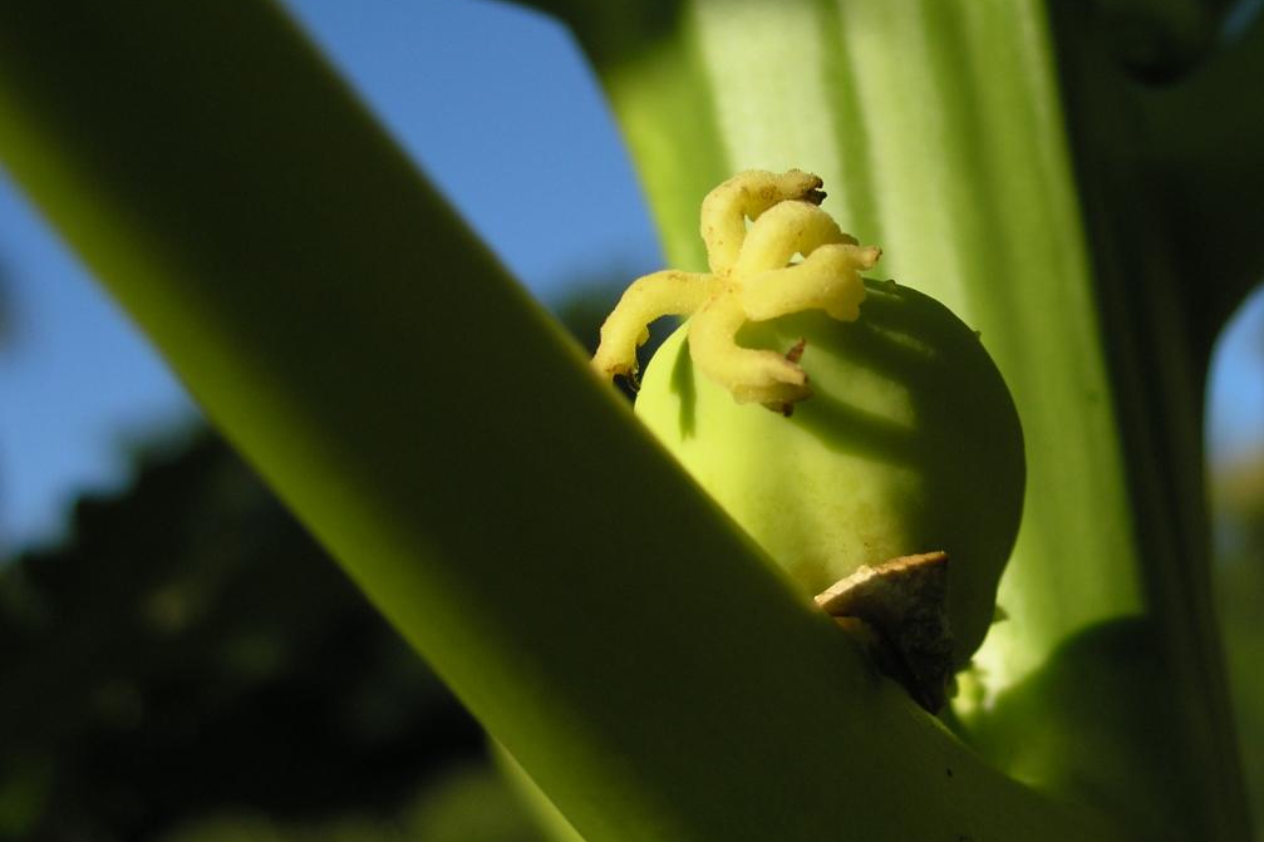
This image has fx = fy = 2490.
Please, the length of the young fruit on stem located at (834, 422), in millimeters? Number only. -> 34
